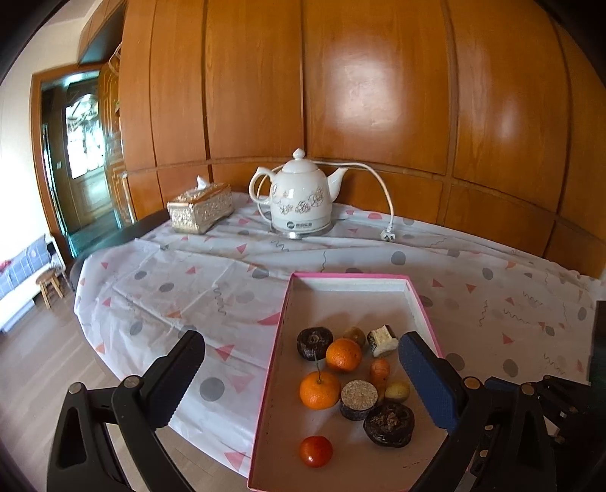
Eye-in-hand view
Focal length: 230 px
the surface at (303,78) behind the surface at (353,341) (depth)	9 inches
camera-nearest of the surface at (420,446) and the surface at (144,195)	the surface at (420,446)
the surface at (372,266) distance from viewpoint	17 inches
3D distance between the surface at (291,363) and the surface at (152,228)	26 inches
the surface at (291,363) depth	10 inches
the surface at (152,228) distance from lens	25 inches
